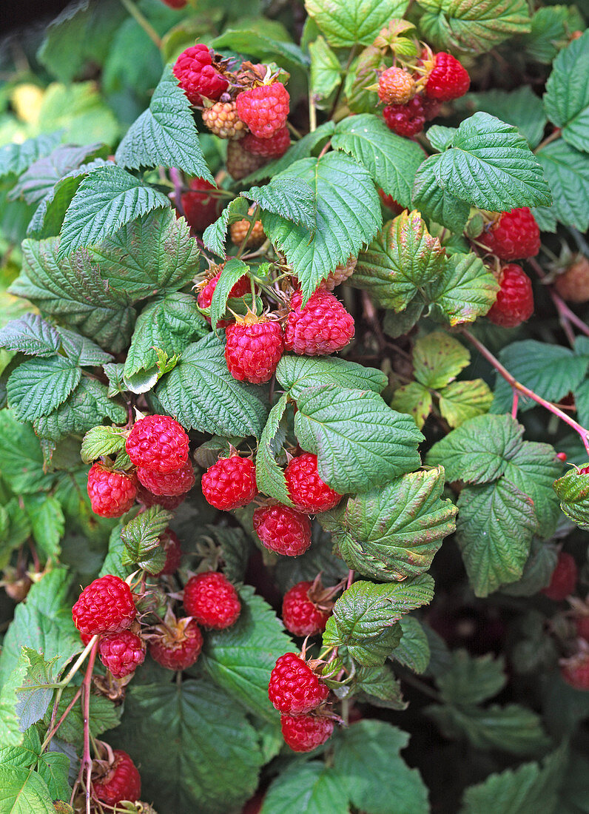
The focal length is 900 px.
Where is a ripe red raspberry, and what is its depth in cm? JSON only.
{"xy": [317, 325], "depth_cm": 29.3}
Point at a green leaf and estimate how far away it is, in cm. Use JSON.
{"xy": [332, 218], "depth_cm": 31.2}
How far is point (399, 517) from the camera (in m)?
0.295
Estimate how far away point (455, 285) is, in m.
0.328
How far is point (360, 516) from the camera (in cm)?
29.6
